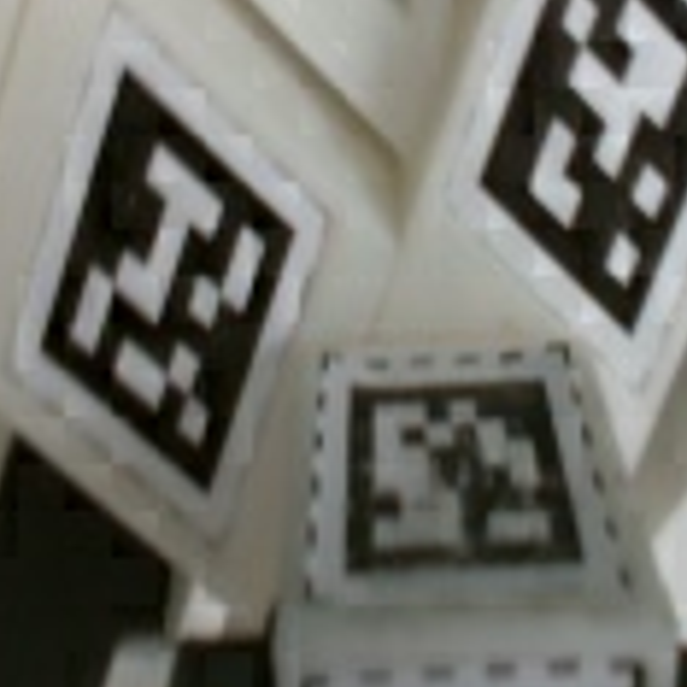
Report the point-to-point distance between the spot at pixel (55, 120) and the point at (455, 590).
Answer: The distance separating the spot at pixel (55, 120) and the point at (455, 590) is roughly 2.0 in.
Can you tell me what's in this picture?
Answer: A blurry close-up of pale angled panels carrying black-and-white square markers, with a light grey block below that has its own marker and a dashed border on top.
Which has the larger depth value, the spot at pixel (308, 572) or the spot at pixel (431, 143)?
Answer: Between the spot at pixel (308, 572) and the spot at pixel (431, 143), the object deeper in the scene is the spot at pixel (431, 143).
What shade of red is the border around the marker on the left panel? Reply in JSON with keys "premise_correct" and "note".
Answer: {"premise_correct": false, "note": "The border isn't red; the left marker is black and white with a white margin around it."}
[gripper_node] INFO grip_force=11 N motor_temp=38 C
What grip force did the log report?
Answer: The log reported a grip force of 11 N.
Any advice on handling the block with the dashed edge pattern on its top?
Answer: Grip it by its sides so the printed top stays clean and uncovered.
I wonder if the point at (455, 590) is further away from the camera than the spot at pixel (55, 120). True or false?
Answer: false
